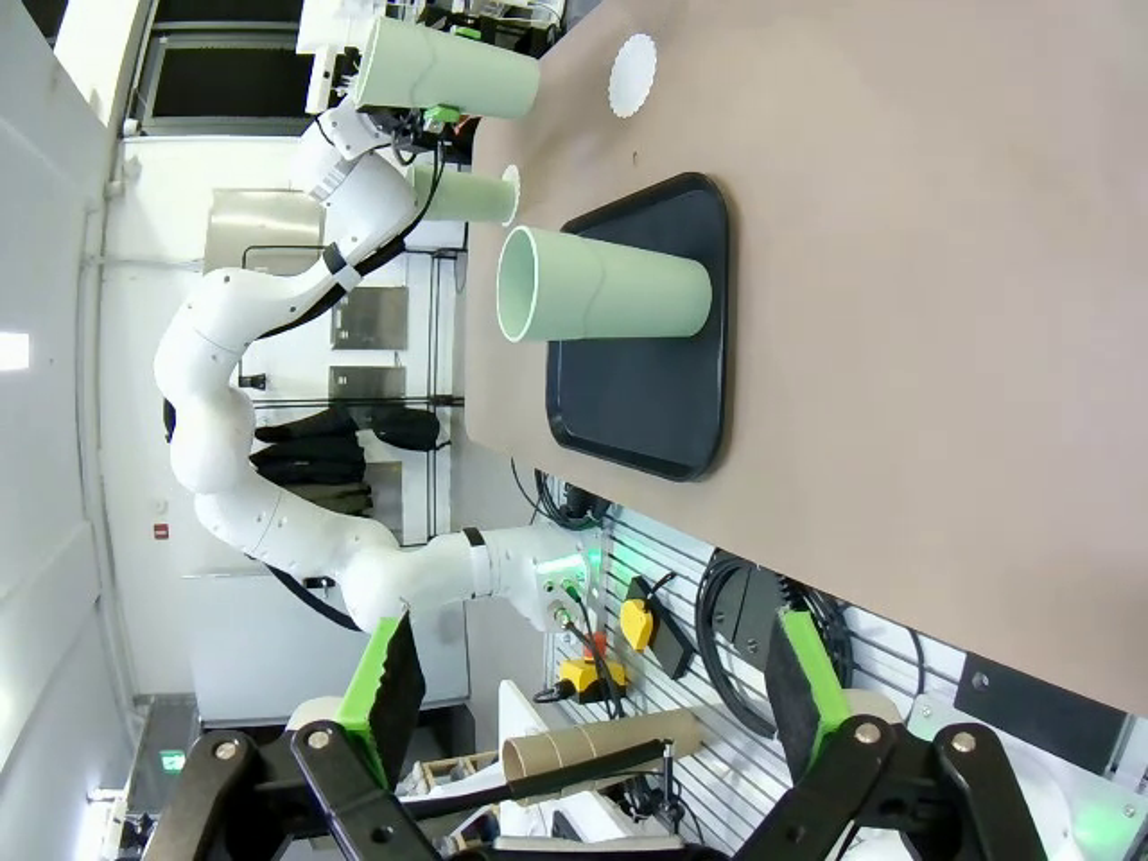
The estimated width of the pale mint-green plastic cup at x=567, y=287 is 7.3 cm.
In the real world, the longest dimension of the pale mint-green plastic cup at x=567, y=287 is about 17.1 cm.
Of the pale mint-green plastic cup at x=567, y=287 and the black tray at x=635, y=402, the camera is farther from the black tray.
